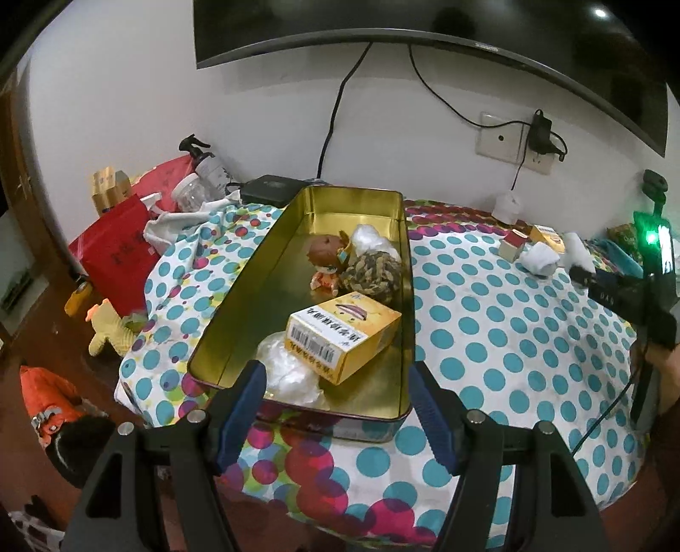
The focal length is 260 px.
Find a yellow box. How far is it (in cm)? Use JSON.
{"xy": [344, 336], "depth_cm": 17.0}
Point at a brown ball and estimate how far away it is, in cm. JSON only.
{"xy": [374, 272], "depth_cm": 23.5}
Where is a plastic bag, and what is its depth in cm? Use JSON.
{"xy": [289, 374], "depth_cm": 17.4}
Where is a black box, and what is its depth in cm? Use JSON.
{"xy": [268, 189], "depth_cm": 46.2}
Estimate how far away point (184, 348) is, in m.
0.23
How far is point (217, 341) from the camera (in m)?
0.20
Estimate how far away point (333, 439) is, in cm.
17.4
